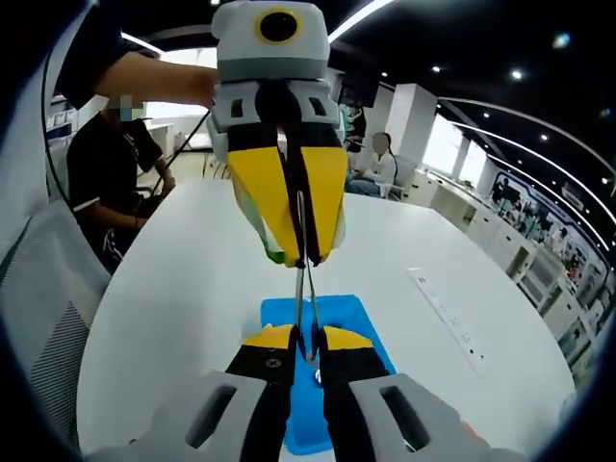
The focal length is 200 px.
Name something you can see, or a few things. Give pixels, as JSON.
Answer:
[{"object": "tweezers", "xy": [303, 294]}]

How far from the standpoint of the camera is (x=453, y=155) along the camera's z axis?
402.6cm

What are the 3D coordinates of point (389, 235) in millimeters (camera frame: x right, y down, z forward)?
(227, -1, 552)

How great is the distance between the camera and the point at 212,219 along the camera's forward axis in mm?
417

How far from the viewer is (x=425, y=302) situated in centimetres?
33.8

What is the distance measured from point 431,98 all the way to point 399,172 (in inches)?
100.26

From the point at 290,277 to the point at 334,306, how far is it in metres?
0.10

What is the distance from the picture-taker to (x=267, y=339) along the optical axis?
8.7 centimetres

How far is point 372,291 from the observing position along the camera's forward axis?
0.34 metres

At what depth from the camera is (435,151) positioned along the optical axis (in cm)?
389.9

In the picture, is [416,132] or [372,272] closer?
[372,272]

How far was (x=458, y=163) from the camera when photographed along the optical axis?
4158 millimetres

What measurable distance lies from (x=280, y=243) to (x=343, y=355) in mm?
55

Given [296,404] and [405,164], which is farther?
[405,164]

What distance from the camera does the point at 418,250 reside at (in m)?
0.51

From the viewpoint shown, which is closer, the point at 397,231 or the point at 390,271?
the point at 390,271

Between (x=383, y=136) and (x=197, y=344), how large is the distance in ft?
7.88

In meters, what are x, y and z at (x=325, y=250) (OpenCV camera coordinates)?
(0.006, 0.006, 0.081)
